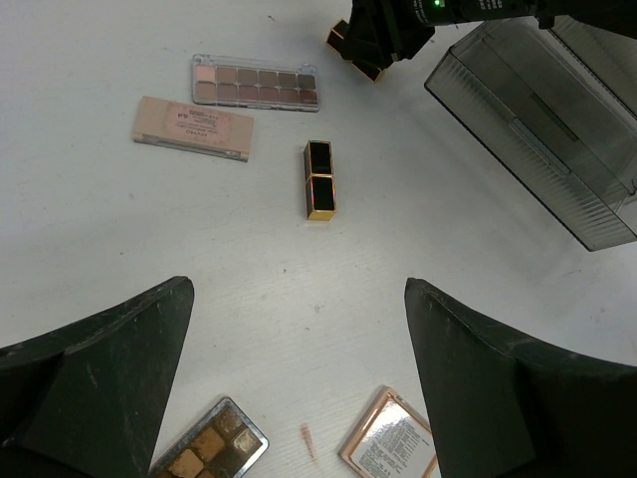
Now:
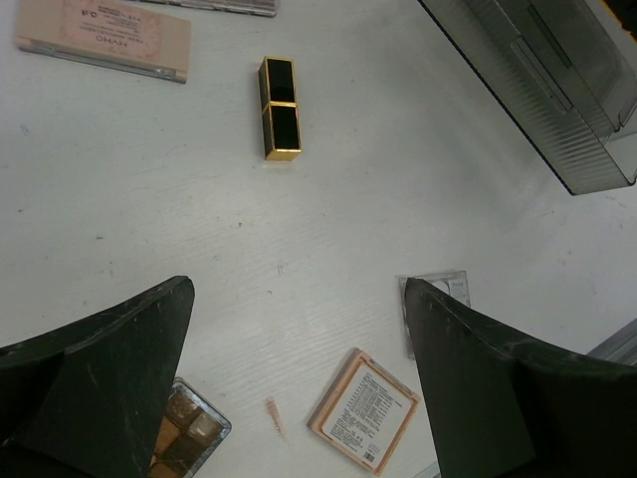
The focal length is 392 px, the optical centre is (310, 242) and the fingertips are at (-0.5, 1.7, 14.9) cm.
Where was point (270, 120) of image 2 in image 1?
[311, 188]
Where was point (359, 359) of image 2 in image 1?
[387, 395]
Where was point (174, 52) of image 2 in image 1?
[240, 139]
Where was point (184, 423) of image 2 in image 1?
[229, 437]
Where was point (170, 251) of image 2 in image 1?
[228, 289]
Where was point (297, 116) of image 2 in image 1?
[333, 184]
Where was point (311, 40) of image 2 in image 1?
[346, 127]
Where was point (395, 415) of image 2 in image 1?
[422, 454]
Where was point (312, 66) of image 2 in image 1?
[346, 147]
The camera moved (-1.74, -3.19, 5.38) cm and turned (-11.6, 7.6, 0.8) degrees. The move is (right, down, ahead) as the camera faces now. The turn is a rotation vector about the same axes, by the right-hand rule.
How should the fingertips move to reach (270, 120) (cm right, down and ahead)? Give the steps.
Same point in image 1: (311, 188)
Lens distortion: small
With the camera's turn undone = (311, 188) rotated by (11.6, -7.6, -0.8) degrees = (256, 103)
Parallax in y = 103 - 120 = -17 px
Pixels from centre = 103 - 242 = -139 px
Depth = (focal length * move down - pixels from centre * move ahead) / parallax = (392 * (-3.19) - (-139) * 5.38) / (-17) = (-1250.48 - (-747.82)) / (-17) = -502.66 / (-17) = 29.6 cm
Right of the camera = (x - centre x) * depth / focal length = (270 - 310) * 29.6 / 392 = -3.0 cm
Down from the camera = (y - centre y) * depth / focal length = (120 - 242) * 29.6 / 392 = -9.2 cm
Offset = (right, down, depth) - fingertips = (-3.0, -9.2, 29.6) - (-0.5, 1.7, 14.9) = (-2.5, -10.9, 14.7) cm
Between the fingers? no
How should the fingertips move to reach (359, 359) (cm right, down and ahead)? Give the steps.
Same point in image 1: (387, 395)
Lens distortion: small
With the camera's turn undone = (387, 395) rotated by (11.6, -7.6, -0.8) degrees = (333, 307)
Parallax in y = 307 - 359 = -52 px
Pixels from centre = 307 - 242 = 65 px
Depth = (focal length * move down - pixels from centre * move ahead) / parallax = (392 * (-3.19) - 65 * 5.38) / (-52) = (-1250.48 - 349.7) / (-52) = -1600.18 / (-52) = 30.8 cm
Right of the camera = (x - centre x) * depth / focal length = (359 - 310) * 30.8 / 392 = 3.9 cm
Down from the camera = (y - centre y) * depth / focal length = (359 - 242) * 30.8 / 392 = 9.2 cm
Offset = (right, down, depth) - fingertips = (3.9, 9.2, 30.8) - (-0.5, 1.7, 14.9) = (4.4, 7.5, 15.9) cm
Between the fingers? no
